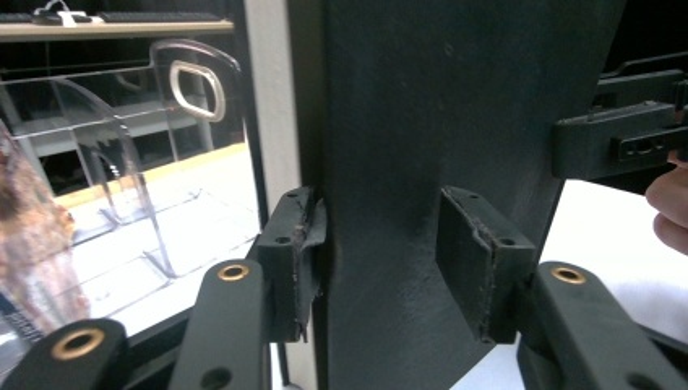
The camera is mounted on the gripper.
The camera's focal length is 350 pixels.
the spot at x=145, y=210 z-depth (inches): 9
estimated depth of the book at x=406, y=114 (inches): 4
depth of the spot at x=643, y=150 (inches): 5
